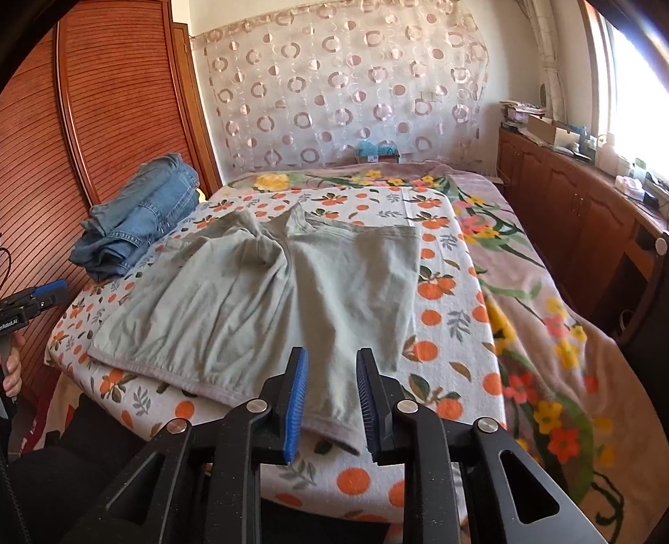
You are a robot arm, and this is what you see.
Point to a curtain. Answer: (334, 89)
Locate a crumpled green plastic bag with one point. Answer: This image doesn't seem to have a crumpled green plastic bag in it.
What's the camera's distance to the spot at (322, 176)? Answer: I'd say 4.5 feet.
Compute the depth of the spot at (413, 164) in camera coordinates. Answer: 4.3 feet from the camera.
